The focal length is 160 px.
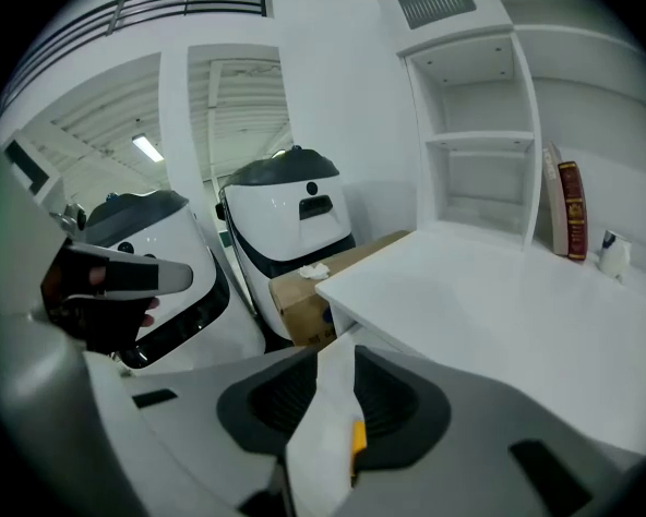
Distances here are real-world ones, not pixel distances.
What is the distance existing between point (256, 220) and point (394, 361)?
25.07 inches

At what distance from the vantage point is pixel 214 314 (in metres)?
0.56

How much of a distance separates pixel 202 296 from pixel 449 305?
2.323 ft

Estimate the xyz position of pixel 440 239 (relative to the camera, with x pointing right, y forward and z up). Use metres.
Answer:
(0.294, 0.358, 0.050)

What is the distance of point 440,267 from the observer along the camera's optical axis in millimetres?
254

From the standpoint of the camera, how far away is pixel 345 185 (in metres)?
1.00

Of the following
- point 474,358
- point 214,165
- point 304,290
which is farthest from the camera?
point 214,165

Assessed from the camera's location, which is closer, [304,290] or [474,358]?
[474,358]

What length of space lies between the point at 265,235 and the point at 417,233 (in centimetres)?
52.4

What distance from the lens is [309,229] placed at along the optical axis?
2.253 feet

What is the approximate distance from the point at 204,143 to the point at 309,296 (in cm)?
460.3

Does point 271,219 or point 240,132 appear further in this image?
point 240,132

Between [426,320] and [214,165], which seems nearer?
[426,320]

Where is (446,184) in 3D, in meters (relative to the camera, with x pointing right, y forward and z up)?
(0.423, 0.458, 0.261)

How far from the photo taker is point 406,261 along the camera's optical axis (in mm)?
300

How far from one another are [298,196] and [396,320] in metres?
0.57

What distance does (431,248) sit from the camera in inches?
12.91

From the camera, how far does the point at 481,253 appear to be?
258mm

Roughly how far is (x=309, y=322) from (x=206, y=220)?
1146mm

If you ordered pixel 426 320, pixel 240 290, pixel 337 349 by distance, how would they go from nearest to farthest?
pixel 426 320
pixel 337 349
pixel 240 290

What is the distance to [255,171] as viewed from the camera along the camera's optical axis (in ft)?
1.82

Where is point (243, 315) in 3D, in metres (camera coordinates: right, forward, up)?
(-0.375, 0.718, -0.266)

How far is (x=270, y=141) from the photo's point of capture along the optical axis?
4105mm
